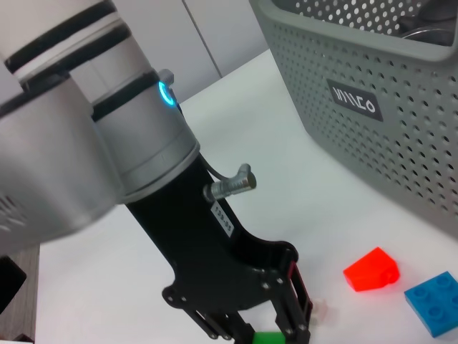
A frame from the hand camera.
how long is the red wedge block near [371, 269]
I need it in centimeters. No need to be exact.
3 cm

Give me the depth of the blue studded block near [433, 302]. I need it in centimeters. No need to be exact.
27 cm

